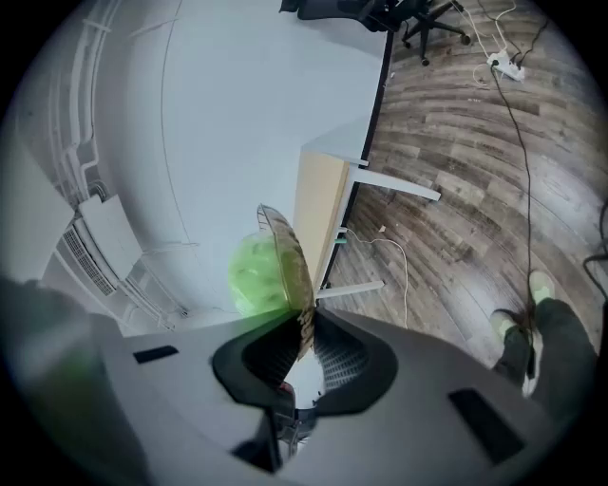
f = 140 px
Point (371, 307) appears at a camera distance of 1.38 metres.
The estimated depth of point (236, 137) from the camera is 1.04 metres.
The vector from point (204, 147) to point (236, 137) has a length of 0.31 metres.
Comparing point (197, 252) with point (320, 124), the object at greater depth is point (197, 252).
